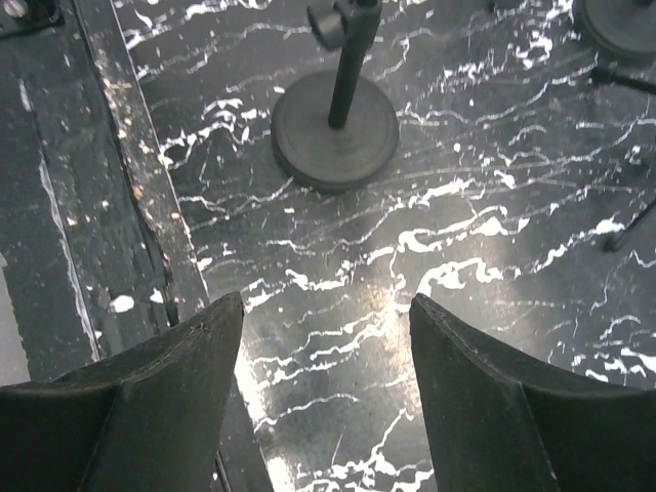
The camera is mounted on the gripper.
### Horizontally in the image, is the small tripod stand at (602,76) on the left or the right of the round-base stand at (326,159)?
right

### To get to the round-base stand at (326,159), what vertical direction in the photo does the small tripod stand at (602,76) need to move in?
down

